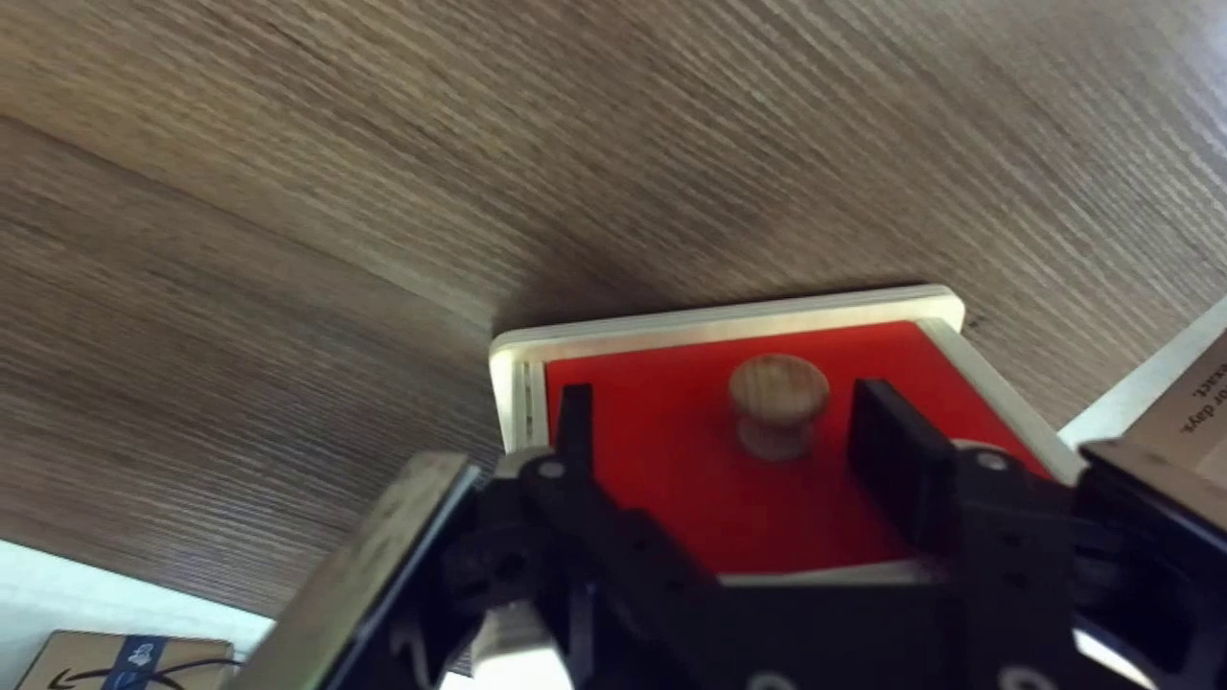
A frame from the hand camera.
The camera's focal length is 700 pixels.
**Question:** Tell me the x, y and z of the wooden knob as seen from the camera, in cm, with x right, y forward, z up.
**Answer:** 4.0, 17.2, -1.0

